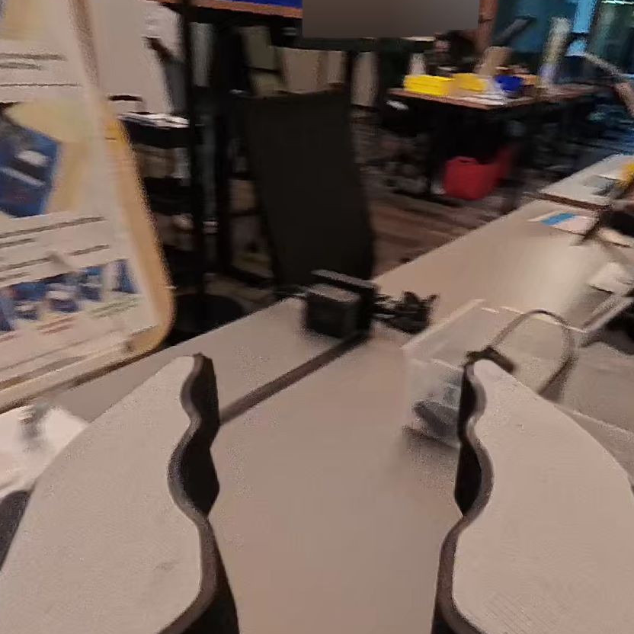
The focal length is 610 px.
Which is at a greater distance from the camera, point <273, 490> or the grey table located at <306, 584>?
point <273, 490>
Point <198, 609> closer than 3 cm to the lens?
no
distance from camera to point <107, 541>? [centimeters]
roughly 7.9 cm
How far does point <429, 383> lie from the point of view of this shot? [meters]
roughly 0.680 m
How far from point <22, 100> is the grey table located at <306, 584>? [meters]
roughly 0.429 m
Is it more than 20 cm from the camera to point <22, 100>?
yes
